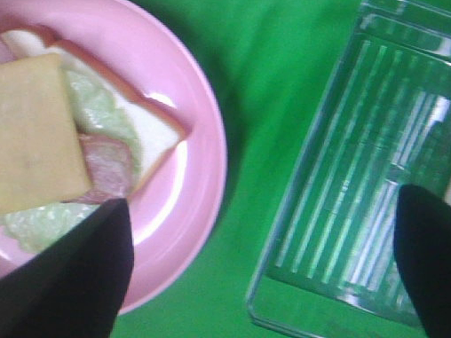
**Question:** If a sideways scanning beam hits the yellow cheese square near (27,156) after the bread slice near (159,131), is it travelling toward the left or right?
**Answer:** left

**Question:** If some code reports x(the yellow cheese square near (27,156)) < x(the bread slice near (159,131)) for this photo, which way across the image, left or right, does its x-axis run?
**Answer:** right

